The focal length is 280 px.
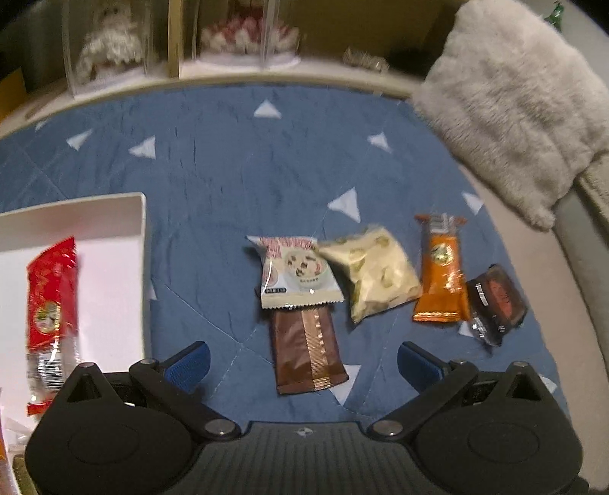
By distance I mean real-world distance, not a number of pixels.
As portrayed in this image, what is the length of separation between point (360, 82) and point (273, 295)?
419 millimetres

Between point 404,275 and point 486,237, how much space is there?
0.534 ft

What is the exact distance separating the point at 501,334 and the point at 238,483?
0.267 metres

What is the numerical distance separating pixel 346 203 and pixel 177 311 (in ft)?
0.602

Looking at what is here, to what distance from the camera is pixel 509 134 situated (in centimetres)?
30.0

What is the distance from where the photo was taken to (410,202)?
293 millimetres

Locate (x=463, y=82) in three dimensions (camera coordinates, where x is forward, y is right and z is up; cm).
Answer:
(30.4, 24.2, 29.8)

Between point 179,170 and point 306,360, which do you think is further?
point 179,170

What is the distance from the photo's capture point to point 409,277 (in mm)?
236

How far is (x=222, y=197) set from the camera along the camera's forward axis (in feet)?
0.793

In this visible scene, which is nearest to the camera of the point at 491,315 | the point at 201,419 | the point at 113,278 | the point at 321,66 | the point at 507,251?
the point at 201,419

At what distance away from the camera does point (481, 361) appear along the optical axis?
0.229m

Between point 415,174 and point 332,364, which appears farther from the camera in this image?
point 415,174

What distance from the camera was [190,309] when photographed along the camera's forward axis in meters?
0.197

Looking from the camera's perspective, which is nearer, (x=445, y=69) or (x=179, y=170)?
(x=179, y=170)

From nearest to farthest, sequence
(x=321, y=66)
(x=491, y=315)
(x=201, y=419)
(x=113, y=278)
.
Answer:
(x=201, y=419) < (x=113, y=278) < (x=491, y=315) < (x=321, y=66)

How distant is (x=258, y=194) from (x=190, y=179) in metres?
0.067

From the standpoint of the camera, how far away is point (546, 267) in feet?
1.130

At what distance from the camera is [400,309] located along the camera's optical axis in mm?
239

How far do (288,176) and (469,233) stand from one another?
21.9 centimetres

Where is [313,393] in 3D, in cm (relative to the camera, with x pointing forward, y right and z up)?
(19.2, 0.7, -8.2)

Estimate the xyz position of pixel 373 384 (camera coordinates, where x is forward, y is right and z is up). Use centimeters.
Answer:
(20.3, 5.4, -8.1)

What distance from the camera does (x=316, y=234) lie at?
0.818 feet
